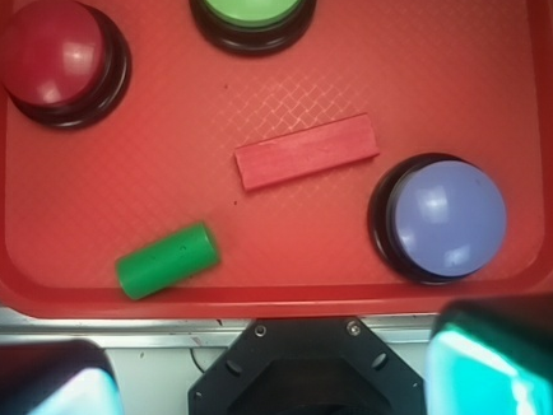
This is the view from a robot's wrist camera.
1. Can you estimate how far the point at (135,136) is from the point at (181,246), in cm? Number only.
8.7
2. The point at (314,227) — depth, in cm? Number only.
28.4
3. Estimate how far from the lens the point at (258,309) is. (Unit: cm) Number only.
26.5
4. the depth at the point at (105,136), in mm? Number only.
285
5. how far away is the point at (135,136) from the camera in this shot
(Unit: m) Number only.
0.286
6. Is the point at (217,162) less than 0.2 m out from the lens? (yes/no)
No
